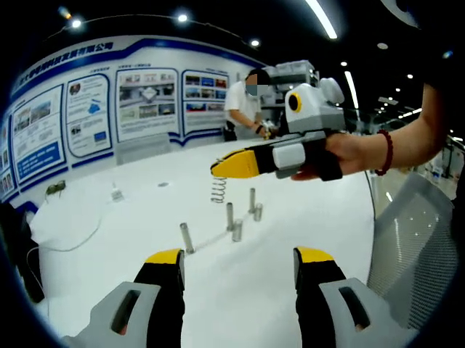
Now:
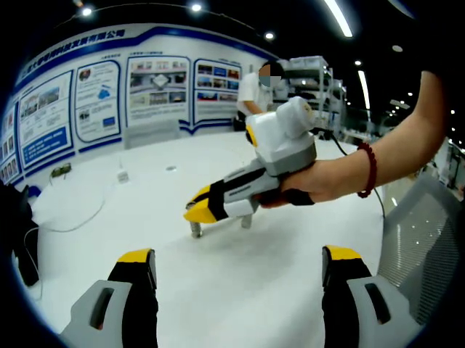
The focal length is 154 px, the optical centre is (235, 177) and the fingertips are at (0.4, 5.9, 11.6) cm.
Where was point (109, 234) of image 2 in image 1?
[109, 253]
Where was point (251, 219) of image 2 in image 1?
[241, 233]
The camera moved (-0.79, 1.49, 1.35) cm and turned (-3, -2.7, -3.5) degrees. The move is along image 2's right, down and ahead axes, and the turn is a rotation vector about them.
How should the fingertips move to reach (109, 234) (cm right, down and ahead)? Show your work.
Match in image 1: (109, 253)
Lens distortion: too large to triangulate
Estimated depth ≈ 19.7 cm
Right of the camera ≈ -23.2 cm
Down from the camera ≈ 10.5 cm
From the fingertips = (right, down, depth) - fingertips = (-23.2, 10.5, 19.7) - (0.4, 5.9, 11.6) = (-23.6, 4.6, 8.1) cm
If I closed now, would that point be between the fingertips? no
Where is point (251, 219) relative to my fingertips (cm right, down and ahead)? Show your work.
Match in image 1: (241, 233)
Lens distortion: small
With the camera's turn undone = (241, 233) rotated by (3, 2.7, 3.5) degrees = (245, 225)
Disparity in x = 245 - 251 = -6 px, too small to triangulate
Estimated depth ≈ 25.2 cm
Right of the camera ≈ 2.5 cm
Down from the camera ≈ 7.0 cm
From the fingertips = (right, down, depth) - fingertips = (2.5, 7.0, 25.2) - (0.4, 5.9, 11.6) = (2.1, 1.1, 13.6) cm
If I closed now, would that point be between the fingertips? no
